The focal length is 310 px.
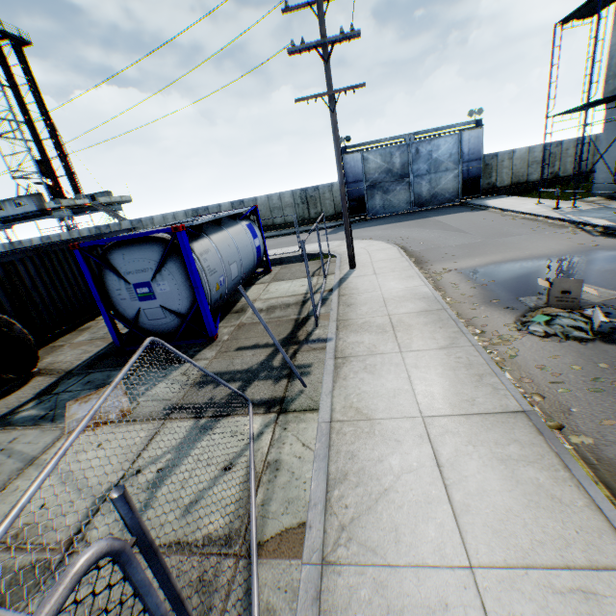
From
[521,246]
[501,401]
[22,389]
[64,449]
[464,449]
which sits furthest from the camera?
[521,246]

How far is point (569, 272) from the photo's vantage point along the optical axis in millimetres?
8852

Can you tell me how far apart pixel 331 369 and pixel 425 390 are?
177cm

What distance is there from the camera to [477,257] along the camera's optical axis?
11695mm

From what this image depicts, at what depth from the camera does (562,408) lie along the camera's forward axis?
173 inches

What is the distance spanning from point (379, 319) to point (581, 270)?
6.31 m

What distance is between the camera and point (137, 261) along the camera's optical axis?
7.65m

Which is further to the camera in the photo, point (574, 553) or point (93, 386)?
point (93, 386)

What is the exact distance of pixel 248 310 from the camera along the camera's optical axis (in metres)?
9.96

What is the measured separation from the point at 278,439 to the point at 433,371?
288 cm

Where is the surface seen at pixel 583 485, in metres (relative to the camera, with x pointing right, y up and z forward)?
(2.85, -1.83, 3.18)

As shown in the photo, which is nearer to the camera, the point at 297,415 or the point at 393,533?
the point at 393,533

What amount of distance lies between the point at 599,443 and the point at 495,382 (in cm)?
132

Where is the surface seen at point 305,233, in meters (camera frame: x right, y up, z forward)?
(-0.21, 6.38, 26.33)

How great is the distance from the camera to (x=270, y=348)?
720 centimetres

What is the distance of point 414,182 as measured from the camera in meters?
27.3

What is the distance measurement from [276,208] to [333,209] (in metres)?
5.43

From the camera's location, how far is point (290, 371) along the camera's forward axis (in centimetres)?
617

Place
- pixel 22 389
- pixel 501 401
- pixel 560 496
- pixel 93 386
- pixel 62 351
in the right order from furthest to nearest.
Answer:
pixel 62 351
pixel 22 389
pixel 93 386
pixel 501 401
pixel 560 496

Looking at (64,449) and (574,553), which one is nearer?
(64,449)

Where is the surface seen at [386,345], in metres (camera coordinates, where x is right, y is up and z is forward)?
(1.65, -0.78, 6.47)

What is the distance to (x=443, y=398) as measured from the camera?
4.70m

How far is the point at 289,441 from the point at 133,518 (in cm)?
324
